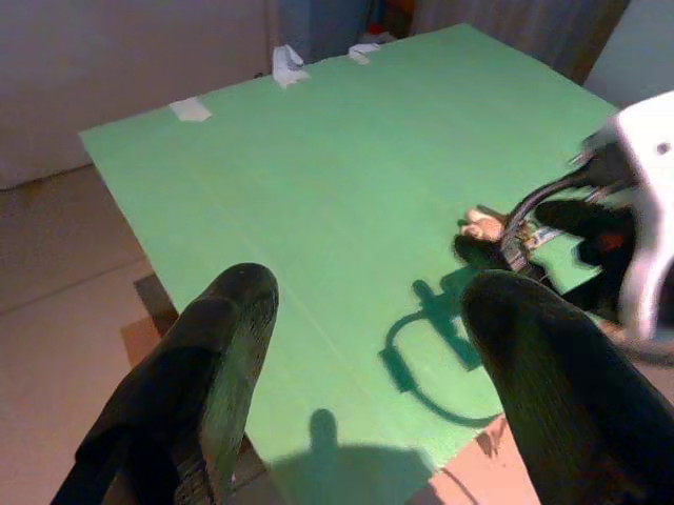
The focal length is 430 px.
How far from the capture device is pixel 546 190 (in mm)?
198

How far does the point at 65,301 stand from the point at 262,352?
36.20 inches

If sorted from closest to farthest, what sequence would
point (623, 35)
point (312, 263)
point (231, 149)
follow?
1. point (312, 263)
2. point (231, 149)
3. point (623, 35)

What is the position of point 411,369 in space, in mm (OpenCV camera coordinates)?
(50, 86, 307)

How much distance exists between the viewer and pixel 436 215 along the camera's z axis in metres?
0.405

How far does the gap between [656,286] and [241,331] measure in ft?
0.513

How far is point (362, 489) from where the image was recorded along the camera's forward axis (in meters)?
0.257

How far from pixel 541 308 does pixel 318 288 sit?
27.2 centimetres

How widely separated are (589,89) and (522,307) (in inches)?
26.89

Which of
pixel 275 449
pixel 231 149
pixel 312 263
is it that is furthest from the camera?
pixel 231 149

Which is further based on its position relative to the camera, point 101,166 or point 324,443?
point 101,166

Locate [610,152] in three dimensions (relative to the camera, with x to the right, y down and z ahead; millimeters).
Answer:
(104, -38, 165)

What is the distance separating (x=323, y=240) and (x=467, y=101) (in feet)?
0.993

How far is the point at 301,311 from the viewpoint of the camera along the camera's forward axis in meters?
0.328

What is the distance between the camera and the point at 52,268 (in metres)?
0.877

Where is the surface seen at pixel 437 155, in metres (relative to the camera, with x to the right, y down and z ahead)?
(0.104, -0.104, 0.462)

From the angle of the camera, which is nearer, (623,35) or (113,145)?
(113,145)

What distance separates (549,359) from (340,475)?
0.757ft

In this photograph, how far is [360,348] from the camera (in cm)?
31.4

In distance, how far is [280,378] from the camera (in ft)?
0.966

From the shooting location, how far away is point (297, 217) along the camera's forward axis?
38.7cm

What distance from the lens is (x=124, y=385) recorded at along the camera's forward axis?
0.061 m
